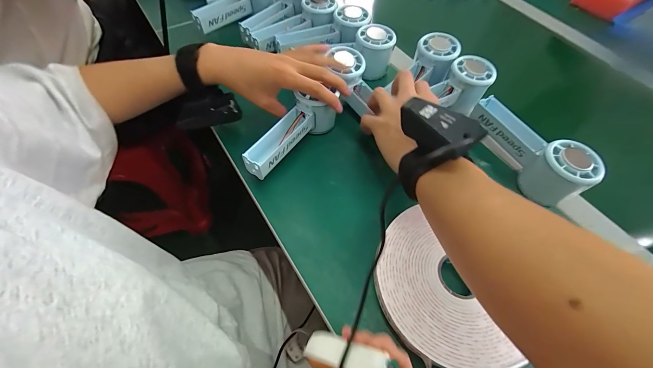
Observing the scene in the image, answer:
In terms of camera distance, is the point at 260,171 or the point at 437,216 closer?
the point at 437,216

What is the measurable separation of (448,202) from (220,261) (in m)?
0.355

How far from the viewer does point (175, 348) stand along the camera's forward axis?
8.61 inches

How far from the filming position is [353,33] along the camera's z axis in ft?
1.375

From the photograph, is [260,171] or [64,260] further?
[260,171]

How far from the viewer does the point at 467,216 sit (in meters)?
0.183

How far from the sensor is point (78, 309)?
0.177 m

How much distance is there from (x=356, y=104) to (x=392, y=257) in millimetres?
218

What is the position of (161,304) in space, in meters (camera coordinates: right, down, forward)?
(-0.130, 0.095, 0.222)

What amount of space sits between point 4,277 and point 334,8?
1.552 ft

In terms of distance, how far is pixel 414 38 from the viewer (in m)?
0.912

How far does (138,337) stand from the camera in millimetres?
193

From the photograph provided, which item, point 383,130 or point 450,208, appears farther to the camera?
point 383,130

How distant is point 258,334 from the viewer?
0.369m

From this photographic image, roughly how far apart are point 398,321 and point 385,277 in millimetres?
39

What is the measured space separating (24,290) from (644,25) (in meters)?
0.987

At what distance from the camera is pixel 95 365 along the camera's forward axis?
0.172 metres

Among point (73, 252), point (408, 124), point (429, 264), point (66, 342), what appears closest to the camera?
point (66, 342)

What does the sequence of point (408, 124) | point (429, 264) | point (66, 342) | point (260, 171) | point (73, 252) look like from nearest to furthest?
point (66, 342) < point (73, 252) < point (408, 124) < point (429, 264) < point (260, 171)

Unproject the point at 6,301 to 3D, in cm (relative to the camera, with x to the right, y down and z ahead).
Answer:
(-17.5, 6.5, 15.4)

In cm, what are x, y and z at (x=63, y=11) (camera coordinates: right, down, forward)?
(-44.1, -28.9, 47.1)

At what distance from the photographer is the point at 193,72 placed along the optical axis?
0.307m

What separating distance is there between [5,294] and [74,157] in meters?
0.167
